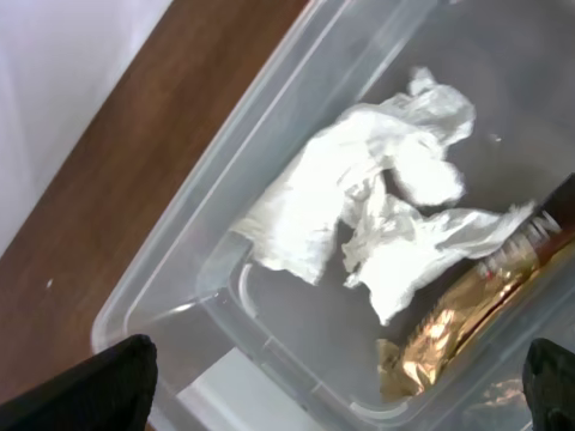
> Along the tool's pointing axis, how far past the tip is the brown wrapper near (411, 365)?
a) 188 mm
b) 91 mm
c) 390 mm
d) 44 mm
b)
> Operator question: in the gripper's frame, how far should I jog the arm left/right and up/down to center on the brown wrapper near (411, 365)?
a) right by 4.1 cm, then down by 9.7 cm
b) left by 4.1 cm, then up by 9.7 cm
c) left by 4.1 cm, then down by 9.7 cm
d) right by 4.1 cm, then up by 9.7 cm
a)
